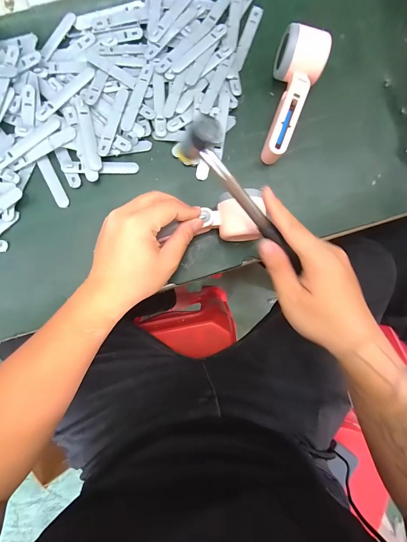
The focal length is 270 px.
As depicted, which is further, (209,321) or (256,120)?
(209,321)

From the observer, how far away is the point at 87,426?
423mm

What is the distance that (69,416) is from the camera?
1.399ft

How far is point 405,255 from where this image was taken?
521 mm

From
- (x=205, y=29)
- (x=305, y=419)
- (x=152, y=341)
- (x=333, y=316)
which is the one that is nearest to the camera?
(x=333, y=316)

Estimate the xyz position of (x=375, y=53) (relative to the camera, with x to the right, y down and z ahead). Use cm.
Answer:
(25.0, -31.5, 39.1)

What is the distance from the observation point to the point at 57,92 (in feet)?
1.12

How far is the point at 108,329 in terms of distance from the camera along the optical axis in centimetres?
27.8

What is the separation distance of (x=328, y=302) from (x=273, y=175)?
20.8 centimetres

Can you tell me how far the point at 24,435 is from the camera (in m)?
0.24

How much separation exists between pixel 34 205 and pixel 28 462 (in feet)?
0.94

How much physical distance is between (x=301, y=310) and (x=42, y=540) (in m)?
0.29

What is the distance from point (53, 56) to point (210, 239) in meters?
0.31

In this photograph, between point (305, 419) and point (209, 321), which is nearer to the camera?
point (305, 419)

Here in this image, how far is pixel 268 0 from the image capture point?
381 mm

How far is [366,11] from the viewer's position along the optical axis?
391 millimetres

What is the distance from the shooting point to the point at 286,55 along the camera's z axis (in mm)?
336

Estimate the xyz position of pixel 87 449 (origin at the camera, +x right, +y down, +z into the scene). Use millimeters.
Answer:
(-181, 277, 418)

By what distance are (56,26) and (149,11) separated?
0.406 feet

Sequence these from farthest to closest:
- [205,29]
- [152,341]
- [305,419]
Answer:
1. [152,341]
2. [305,419]
3. [205,29]

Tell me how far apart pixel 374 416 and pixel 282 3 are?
540 mm

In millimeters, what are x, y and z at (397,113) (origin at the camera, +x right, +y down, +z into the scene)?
(282, -229, 392)
